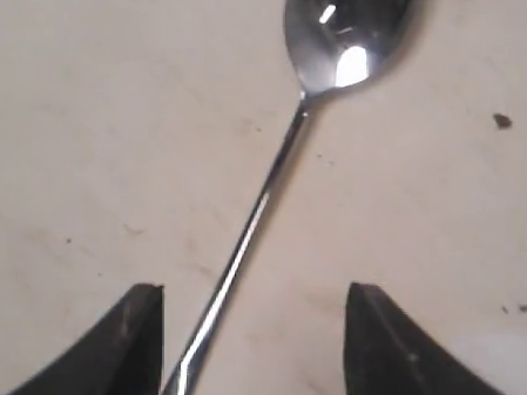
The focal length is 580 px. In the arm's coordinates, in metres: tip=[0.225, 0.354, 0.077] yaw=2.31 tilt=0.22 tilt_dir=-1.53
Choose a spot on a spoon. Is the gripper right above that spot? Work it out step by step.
Spoon: at (272, 172)
Going straight down, the gripper lands at: (294, 211)
Offset right in the picture ≈ -0.008 m
Offset up in the picture ≈ 0.014 m
Picture right, in the arm's axes = (cos(yaw), sin(yaw)) = (cos(2.31), sin(2.31)) = (-0.674, 0.739)
Picture up, in the arm's axes = (-sin(yaw), cos(yaw)) = (-0.739, -0.674)
Move = offset right × picture right + offset up × picture up = -0.008 × (-0.674, 0.739) + 0.014 × (-0.739, -0.674) = (-0.005, -0.015) m
Target = tip + move = (0.225, 0.354) + (-0.005, -0.015) = (0.220, 0.339) m
Length of the move = √((-0.005)² + (-0.015)²) = 0.016 m
Lined up (within 0.02 m)? 0.016 < 0.02, so yes
